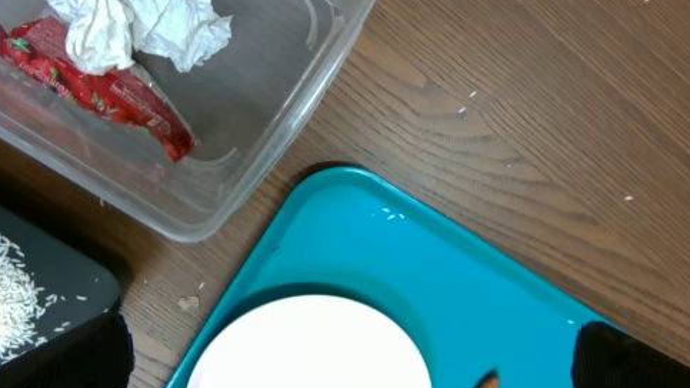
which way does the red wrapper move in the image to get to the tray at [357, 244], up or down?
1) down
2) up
1
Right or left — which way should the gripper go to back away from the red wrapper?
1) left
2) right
2
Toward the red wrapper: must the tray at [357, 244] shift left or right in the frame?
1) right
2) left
2
